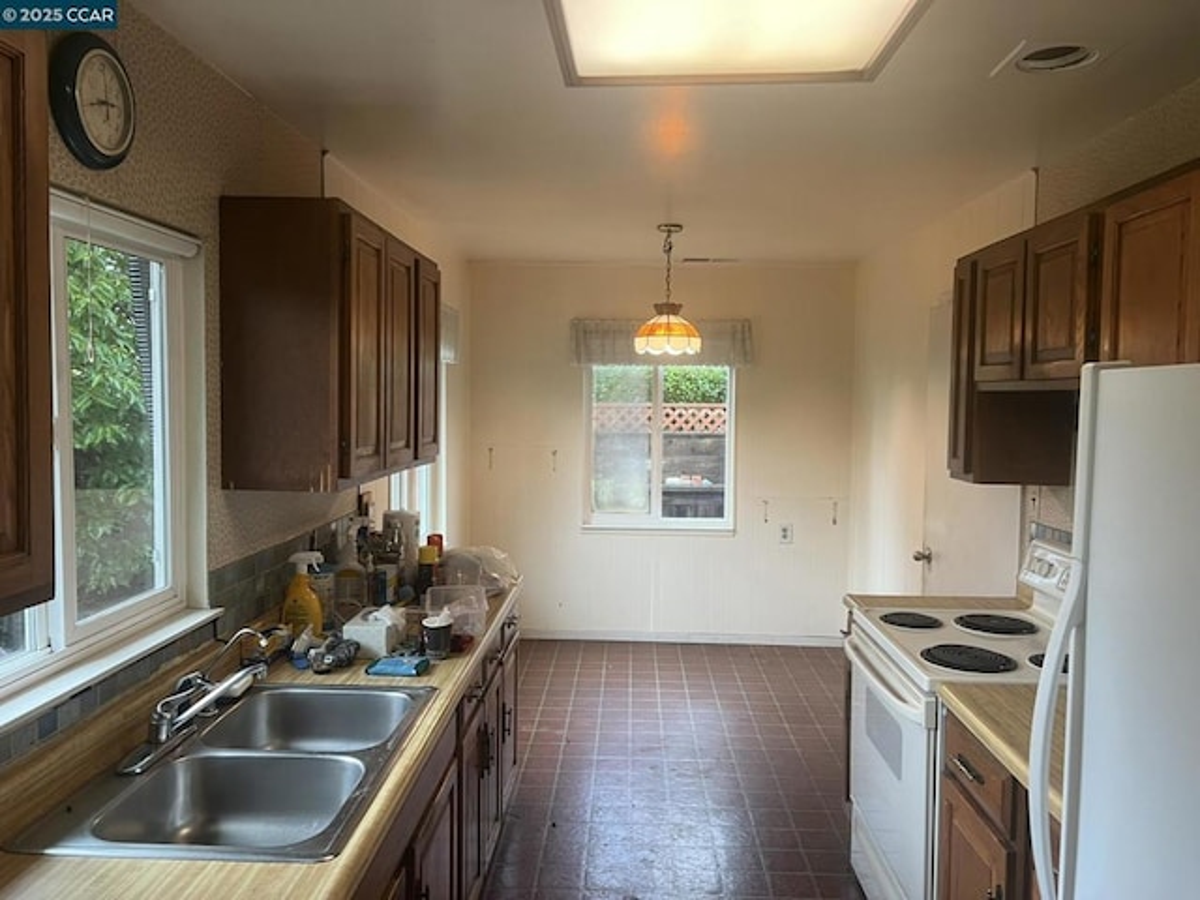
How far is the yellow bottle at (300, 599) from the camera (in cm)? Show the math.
Edges: (297, 552), (297, 636)
Real size ≈ 25.1 cm
Size in pixels = 636 - 552 = 84 px
Focal length ≈ 850 px
Depth = focal length * real size / size in pixels = 850 * 25.1 / 84 = 254.0 cm
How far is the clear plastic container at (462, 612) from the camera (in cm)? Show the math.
Edges: (425, 609), (488, 609)
Real size ≈ 20.2 cm
Size in pixels = 488 - 425 = 63 px
Depth = focal length * real size / size in pixels = 850 * 20.2 / 63 = 272.5 cm
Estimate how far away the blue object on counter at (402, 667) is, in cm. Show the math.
Edges: (367, 666), (431, 666)
Real size ≈ 16.9 cm
Size in pixels = 431 - 367 = 64 px
Depth = focal length * real size / size in pixels = 850 * 16.9 / 64 = 224.5 cm
